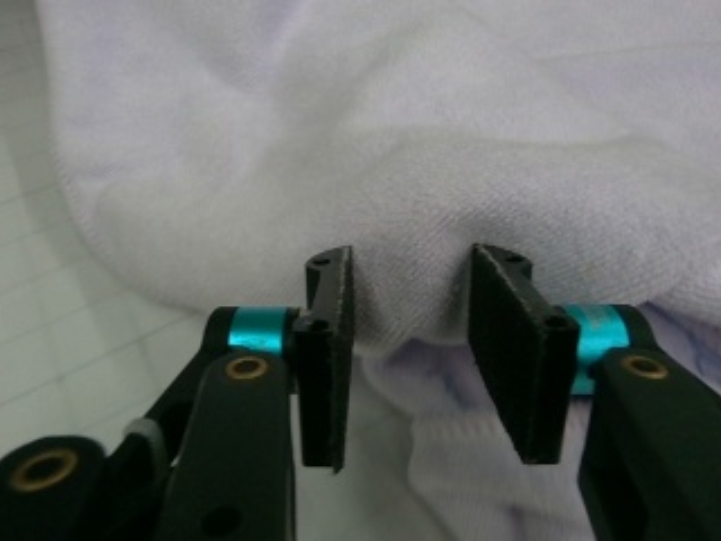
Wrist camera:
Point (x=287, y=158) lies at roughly 16 centimeters from the camera.
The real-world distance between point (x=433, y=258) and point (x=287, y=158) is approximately 7 centimeters.
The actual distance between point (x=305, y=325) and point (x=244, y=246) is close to 6 centimeters.
